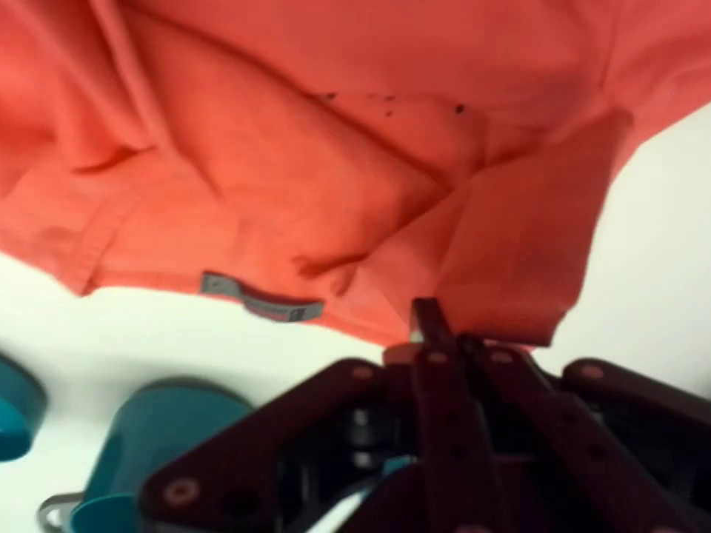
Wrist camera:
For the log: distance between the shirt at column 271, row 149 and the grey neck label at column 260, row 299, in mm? 96 mm.
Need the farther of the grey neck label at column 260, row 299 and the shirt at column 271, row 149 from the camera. The grey neck label.
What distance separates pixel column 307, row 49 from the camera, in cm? 20.1 cm.
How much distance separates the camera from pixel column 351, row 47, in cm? 19.8 cm.
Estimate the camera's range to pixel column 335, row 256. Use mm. 260 mm.
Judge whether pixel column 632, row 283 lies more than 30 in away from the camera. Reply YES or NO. NO.
